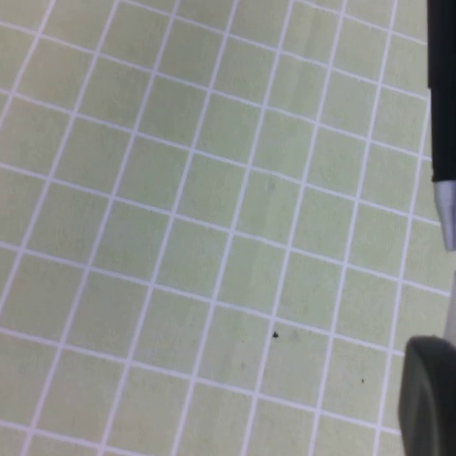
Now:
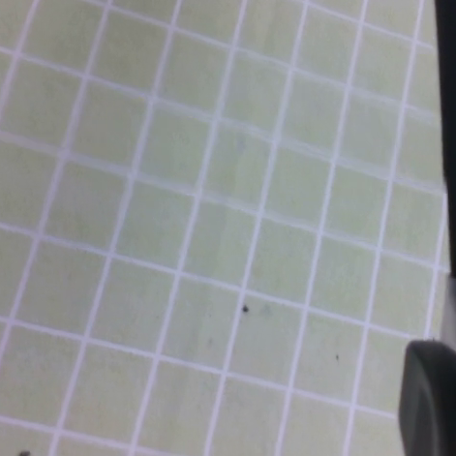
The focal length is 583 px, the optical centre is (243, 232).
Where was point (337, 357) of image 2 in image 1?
[364, 383]
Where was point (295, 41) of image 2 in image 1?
[317, 97]
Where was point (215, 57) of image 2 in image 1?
[245, 112]
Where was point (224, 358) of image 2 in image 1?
[256, 382]
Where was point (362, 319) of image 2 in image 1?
[386, 345]
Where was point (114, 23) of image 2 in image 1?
[157, 86]
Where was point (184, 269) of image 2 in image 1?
[218, 298]
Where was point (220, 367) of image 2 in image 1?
[252, 389]
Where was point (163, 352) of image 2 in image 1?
[199, 375]
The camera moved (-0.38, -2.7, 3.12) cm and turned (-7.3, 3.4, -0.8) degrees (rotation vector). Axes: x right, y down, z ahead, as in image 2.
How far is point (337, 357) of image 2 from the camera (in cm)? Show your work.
In image 1: (364, 383)
Lens distortion: small
Corrected for the turn = (364, 383) rotated by (7.3, -3.4, 0.8) degrees = (324, 306)
Parallax in y = 306 - 357 = -51 px
Pixels from centre = 306 - 232 = 74 px
Depth = (focal length · move down - pixels from centre · move ahead) / parallax = (583 · (-2.7) - 74 · 3.12) / (-51) = (-1574.1 - 230.88) / (-51) = -1804.98 / (-51) = 35.4 cm
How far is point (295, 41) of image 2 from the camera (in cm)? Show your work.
In image 1: (317, 97)
Lens distortion: small
Corrected for the turn = (317, 97) rotated by (7.3, -3.4, 0.8) degrees = (287, 18)
Parallax in y = 18 - 41 = -23 px
Pixels from centre = 18 - 232 = -214 px
Depth = (focal length · move down - pixels from centre · move ahead) / parallax = (583 · (-2.7) - (-214) · 3.12) / (-23) = (-1574.1 - (-667.68)) / (-23) = -906.42 / (-23) = 39.4 cm
